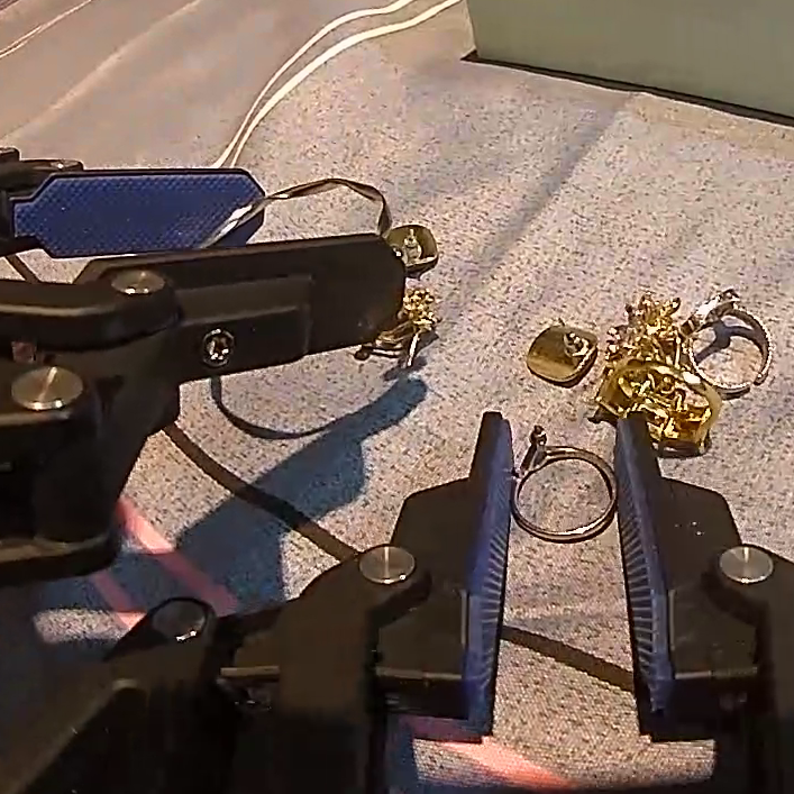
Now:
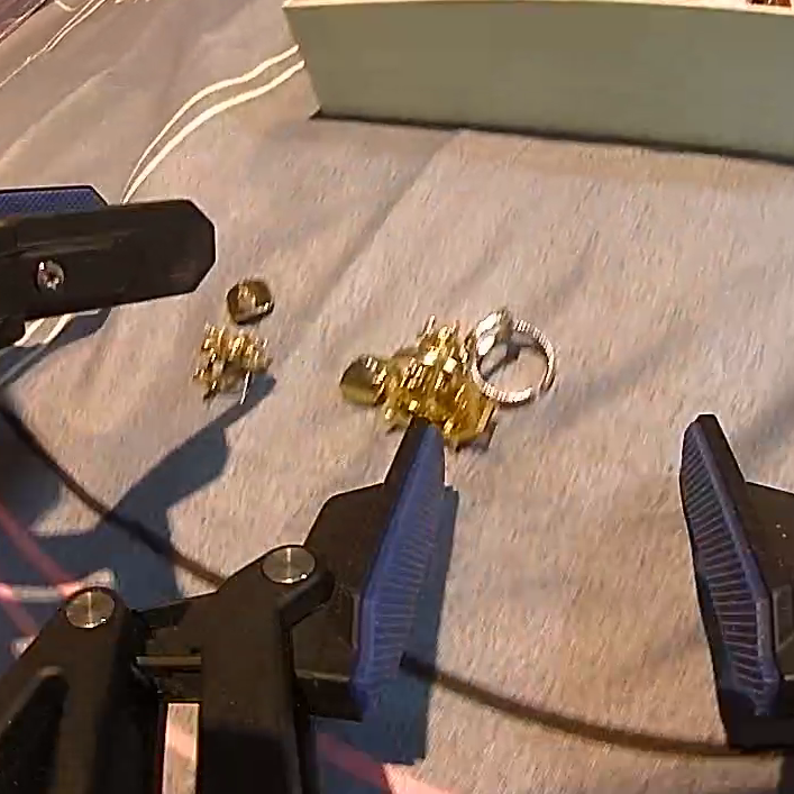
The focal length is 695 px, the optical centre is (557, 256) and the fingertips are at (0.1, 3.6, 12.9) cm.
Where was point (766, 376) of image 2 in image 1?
out of view
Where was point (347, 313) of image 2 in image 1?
[532, 274]
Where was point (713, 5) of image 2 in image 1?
out of view
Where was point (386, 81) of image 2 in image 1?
[556, 28]
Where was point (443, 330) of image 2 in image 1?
[659, 307]
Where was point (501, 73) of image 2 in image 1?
[685, 35]
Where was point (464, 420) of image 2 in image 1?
[679, 408]
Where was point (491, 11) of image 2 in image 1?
out of view
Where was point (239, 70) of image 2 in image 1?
[380, 0]
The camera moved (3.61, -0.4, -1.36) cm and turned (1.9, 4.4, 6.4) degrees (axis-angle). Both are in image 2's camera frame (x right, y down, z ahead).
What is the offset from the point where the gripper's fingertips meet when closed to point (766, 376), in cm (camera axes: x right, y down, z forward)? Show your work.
Match in image 1: out of view, so can't triangulate
Depth ≈ 14.1 cm
Right of the camera ≈ 4.4 cm
Down from the camera ≈ 2.6 cm
From the fingertips = (right, down, depth) - fingertips = (4.4, 2.6, 14.1) - (0.1, 3.6, 12.9) = (4.3, -1.0, 1.2) cm
Would closing now pinch that exact spot? maybe
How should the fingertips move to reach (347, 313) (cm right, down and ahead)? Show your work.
Match in image 1: (532, 274)
Lens distortion: small
Corrected for the turn = (532, 274) rotated by (-1.9, -4.4, -6.4) degrees = (482, 303)
Disparity in x = 482 - 347 = 135 px
Pixels from centre = 482 - 557 = -75 px
Depth = (focal length · move right - pixels from centre · move ahead) / disparity = (695 · 3.61 - (-75) · (-1.36)) / 135 = (2508.95 - 102) / 135 = 2406.95 / 135 = 17.8 cm
Right of the camera ≈ -5.6 cm
Down from the camera ≈ 1.5 cm
From the fingertips = (right, down, depth) - fingertips = (-5.6, 1.5, 17.8) - (0.1, 3.6, 12.9) = (-5.7, -2.1, 4.9) cm
Would closing now pinch that exact spot? no
